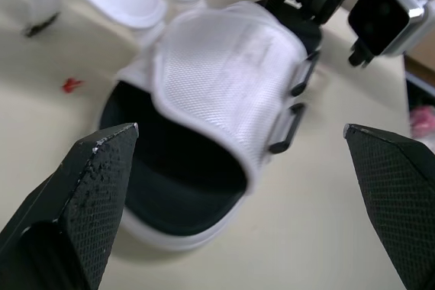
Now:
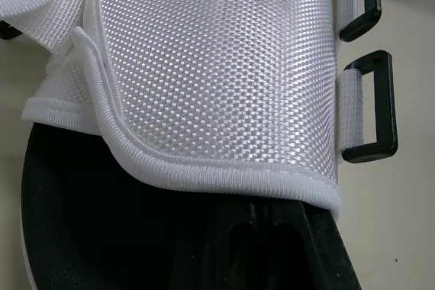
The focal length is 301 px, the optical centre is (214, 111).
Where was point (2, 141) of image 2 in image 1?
[92, 94]
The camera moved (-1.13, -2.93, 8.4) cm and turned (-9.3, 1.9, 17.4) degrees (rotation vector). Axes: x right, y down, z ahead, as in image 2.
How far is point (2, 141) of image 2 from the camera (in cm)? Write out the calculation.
In image 1: (92, 94)
Lens distortion: small
Without the rotation = (92, 94) rotated by (9.3, -1.9, -17.4) degrees = (72, 85)
Parallax in x = 72 - 2 = 70 px
Pixels from centre = 72 - 214 = -142 px
Depth = (focal length * move right - pixels from centre * move ahead) / parallax = (301 * (-1.13) - (-142) * 8.4) / 70 = (-340.13 - (-1192.8)) / 70 = 852.67 / 70 = 12.2 cm
